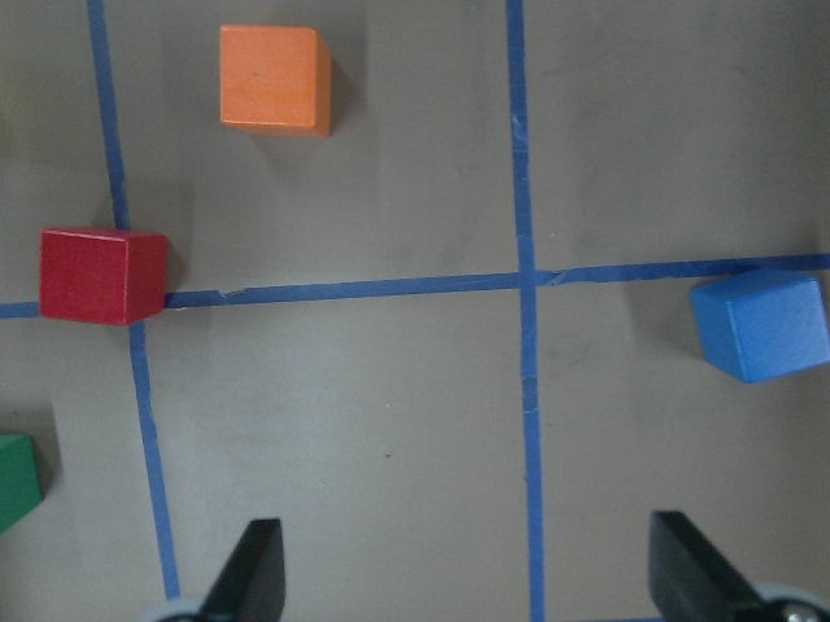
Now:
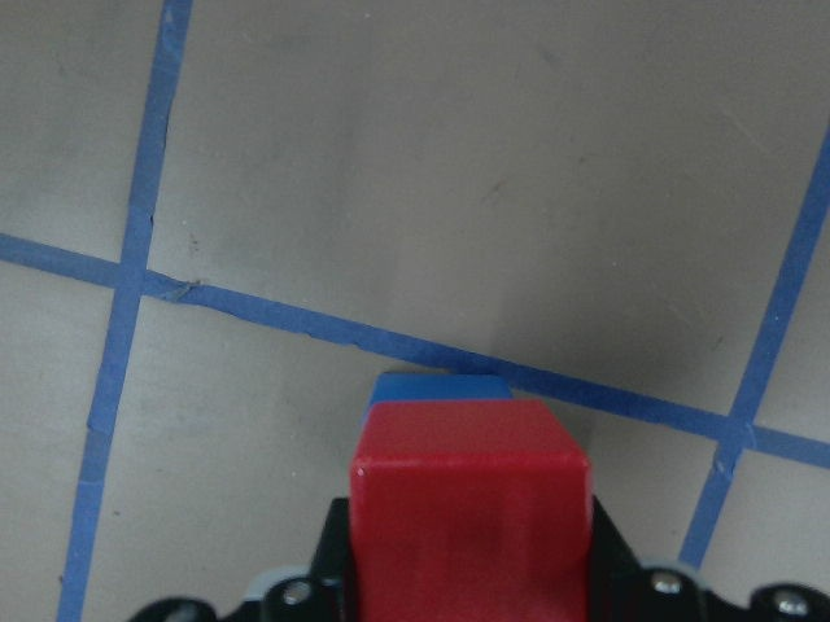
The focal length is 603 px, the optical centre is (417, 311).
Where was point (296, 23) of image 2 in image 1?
[590, 100]
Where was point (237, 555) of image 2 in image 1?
[630, 429]
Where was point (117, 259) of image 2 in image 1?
[517, 270]
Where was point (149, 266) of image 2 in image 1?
[537, 268]
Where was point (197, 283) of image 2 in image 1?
[568, 269]
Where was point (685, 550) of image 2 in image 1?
out of view
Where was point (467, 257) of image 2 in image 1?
[725, 201]
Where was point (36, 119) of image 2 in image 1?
[451, 204]
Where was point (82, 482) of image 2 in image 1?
[525, 413]
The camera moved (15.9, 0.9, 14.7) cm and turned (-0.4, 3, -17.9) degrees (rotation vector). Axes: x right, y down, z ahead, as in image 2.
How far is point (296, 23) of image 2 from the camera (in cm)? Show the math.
Match in image 1: (590, 100)
Lens distortion: small
Without the rotation = (590, 100) rotated by (0.4, -3, 17.9) degrees = (613, 156)
Disparity in x = 613 - 296 = 317 px
Pixels from centre = 613 - 417 = 196 px
Depth = (focal length · move right - pixels from centre · move ahead) / disparity = (603 · 15.9 - 196 · 14.7) / 317 = (9587.7 - 2881.2) / 317 = 6706.5 / 317 = 21.2 cm
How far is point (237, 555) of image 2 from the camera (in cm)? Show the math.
Match in image 1: (630, 429)
Lens distortion: small
Without the rotation = (630, 429) rotated by (0.4, -3, 17.9) degrees = (550, 477)
Disparity in x = 550 - 237 = 313 px
Pixels from centre = 550 - 417 = 133 px
Depth = (focal length · move right - pixels from centre · move ahead) / disparity = (603 · 15.9 - 133 · 14.7) / 313 = (9587.7 - 1955.1) / 313 = 7632.6 / 313 = 24.4 cm
